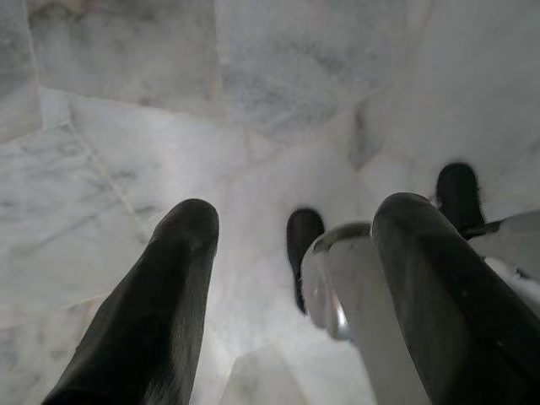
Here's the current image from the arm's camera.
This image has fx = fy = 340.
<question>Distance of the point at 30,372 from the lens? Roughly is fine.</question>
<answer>0.64 m</answer>
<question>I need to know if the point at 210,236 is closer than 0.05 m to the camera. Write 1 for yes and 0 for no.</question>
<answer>0</answer>
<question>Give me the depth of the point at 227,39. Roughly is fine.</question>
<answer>0.55 m</answer>
